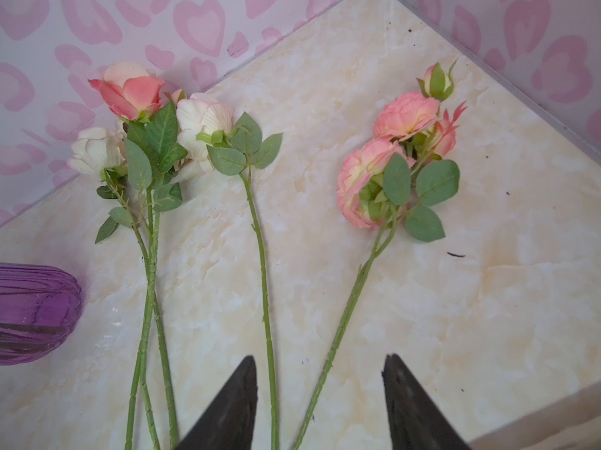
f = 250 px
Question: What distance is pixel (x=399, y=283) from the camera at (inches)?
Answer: 8.9 inches

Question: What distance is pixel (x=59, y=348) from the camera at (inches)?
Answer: 13.2 inches

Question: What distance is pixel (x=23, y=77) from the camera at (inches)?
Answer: 14.4 inches

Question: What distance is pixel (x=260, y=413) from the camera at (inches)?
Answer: 9.0 inches

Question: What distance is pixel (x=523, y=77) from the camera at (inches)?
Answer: 11.4 inches

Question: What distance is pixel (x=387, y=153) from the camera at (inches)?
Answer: 8.1 inches

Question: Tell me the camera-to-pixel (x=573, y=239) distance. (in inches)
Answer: 7.5 inches

